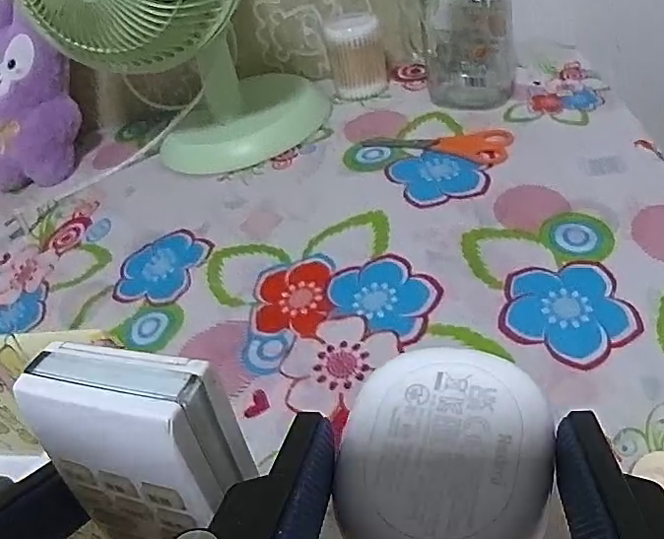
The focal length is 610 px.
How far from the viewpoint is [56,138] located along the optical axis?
590 mm

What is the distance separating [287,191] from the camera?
1.588 ft

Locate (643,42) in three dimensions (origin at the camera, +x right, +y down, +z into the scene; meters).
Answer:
(0.356, -0.272, 0.609)

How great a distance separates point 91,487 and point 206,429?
0.124 ft

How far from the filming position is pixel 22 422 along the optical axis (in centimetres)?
28.7

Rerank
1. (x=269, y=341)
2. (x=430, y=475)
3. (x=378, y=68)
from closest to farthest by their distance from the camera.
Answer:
1. (x=430, y=475)
2. (x=269, y=341)
3. (x=378, y=68)

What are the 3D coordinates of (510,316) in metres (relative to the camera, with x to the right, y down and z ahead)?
(0.100, 0.027, 0.330)

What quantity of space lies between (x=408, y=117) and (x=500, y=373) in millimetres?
447

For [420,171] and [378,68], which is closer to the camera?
[420,171]

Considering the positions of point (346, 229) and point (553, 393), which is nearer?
point (553, 393)

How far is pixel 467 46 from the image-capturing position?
0.486 meters

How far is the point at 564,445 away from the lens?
0.105 m

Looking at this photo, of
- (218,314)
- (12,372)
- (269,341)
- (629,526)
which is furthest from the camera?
(218,314)

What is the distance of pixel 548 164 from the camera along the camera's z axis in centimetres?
43.6

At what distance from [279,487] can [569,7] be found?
2.140 feet

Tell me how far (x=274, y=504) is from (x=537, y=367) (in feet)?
0.783

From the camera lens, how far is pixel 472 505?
10.6cm

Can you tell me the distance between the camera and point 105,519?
0.416 ft

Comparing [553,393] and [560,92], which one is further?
[560,92]

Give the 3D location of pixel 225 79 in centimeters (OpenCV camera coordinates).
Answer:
(-10.4, -17.6, 54.5)

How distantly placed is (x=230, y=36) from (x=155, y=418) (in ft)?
1.989

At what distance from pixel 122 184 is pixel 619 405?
0.480 m

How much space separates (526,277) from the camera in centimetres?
35.1
